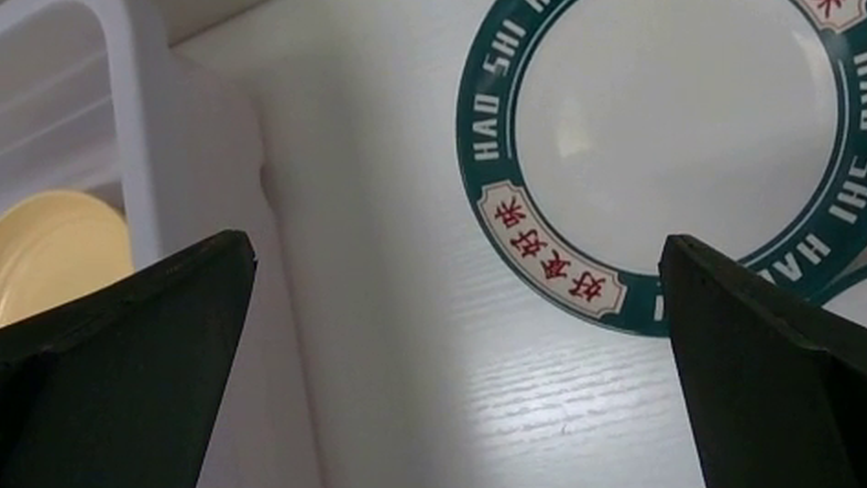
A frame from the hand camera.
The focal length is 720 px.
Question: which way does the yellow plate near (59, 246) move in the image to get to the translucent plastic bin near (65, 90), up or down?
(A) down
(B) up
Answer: B

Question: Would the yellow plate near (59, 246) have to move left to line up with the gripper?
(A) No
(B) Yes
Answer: A

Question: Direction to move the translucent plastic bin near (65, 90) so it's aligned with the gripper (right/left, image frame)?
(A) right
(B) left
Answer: A

